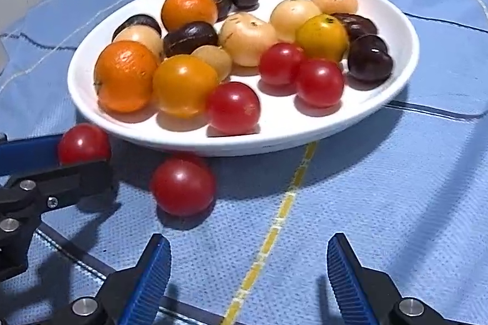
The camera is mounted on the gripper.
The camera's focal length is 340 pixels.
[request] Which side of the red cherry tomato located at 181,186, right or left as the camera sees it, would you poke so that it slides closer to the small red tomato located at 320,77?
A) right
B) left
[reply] B)
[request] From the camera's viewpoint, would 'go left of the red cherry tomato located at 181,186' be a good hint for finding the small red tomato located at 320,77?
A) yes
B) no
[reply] B)
